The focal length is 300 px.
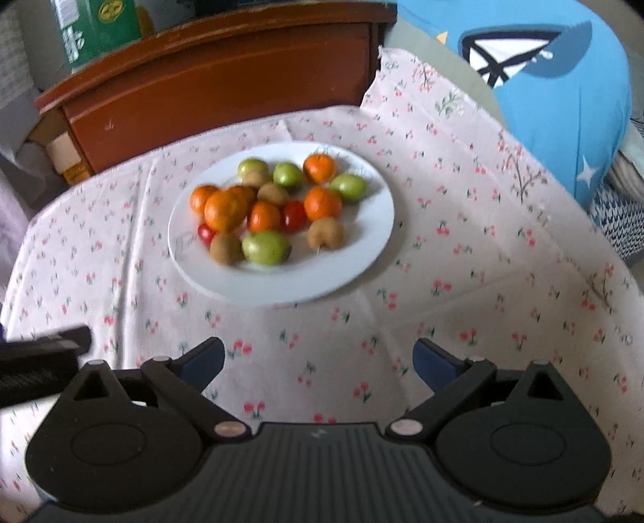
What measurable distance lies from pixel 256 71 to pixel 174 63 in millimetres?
108

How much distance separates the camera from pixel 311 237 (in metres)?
0.23

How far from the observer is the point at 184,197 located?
27.5 centimetres

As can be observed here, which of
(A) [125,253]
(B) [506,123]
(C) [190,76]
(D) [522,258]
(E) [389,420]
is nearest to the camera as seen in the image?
(E) [389,420]

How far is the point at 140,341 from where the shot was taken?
205 millimetres

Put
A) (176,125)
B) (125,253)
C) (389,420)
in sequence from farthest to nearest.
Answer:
(176,125), (125,253), (389,420)

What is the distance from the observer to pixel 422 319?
0.20 meters

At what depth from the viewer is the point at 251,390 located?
18.1 centimetres

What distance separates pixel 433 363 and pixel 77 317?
0.976 ft

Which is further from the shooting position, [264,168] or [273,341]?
[264,168]

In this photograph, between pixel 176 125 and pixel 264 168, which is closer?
pixel 264 168

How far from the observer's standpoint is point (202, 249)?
240mm

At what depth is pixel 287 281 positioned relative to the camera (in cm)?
21.9

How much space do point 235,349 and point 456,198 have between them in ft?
0.81

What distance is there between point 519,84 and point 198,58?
344 millimetres

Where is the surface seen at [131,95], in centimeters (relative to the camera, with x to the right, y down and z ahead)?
(-24.1, -22.7, 28.1)

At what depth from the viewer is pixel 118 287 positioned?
0.23 meters

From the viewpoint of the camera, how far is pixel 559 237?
0.18m

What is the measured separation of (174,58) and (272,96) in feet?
0.48

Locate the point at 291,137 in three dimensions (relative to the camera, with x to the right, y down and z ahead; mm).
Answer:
(-33, -167, 349)

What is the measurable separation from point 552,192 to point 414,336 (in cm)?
15.7

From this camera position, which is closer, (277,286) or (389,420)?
(389,420)

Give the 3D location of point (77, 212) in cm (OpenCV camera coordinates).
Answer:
(-33.0, -8.1, 30.8)
